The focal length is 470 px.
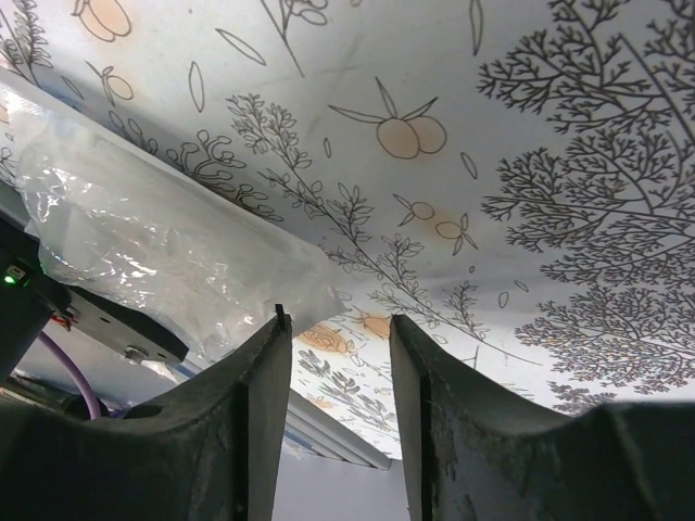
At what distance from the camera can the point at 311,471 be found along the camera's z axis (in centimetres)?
44.6

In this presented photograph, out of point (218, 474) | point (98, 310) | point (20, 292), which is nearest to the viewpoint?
point (218, 474)

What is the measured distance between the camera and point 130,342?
10.88 inches

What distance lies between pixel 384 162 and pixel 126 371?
0.36 m

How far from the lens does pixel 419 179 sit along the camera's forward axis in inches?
4.26

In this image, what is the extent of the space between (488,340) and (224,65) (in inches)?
4.66

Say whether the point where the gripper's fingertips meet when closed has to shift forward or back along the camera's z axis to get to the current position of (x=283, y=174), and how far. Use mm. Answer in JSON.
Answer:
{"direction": "back", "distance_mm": 27}

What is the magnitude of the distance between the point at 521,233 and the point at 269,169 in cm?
6.5

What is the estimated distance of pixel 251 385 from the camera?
88 millimetres

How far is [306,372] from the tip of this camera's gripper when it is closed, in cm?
11.3

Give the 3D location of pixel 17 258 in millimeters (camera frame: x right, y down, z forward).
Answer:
(-149, -1, 208)

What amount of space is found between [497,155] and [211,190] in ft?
0.27

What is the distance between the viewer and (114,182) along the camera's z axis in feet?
0.43

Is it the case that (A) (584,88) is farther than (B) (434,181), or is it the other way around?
(B) (434,181)

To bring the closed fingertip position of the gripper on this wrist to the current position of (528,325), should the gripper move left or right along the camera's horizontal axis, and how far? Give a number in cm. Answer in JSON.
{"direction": "right", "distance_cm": 5.8}

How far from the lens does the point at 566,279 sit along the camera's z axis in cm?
12.1

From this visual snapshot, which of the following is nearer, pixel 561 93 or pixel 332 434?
pixel 561 93

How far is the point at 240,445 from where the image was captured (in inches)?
3.07

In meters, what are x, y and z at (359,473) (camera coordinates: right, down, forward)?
(0.011, 0.191, 0.417)

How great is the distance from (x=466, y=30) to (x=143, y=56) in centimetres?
7.0

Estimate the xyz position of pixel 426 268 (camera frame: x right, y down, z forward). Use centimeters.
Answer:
(2.3, 0.2, 13.7)

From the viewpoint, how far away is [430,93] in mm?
89

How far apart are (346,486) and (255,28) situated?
0.41 m

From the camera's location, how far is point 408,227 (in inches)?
4.88

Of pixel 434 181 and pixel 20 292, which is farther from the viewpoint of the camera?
pixel 20 292

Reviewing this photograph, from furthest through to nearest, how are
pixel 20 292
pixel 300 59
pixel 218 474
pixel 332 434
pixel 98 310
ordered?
pixel 332 434
pixel 98 310
pixel 20 292
pixel 300 59
pixel 218 474

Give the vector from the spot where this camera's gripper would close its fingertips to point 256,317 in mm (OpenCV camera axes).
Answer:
(-30, 0, 16)
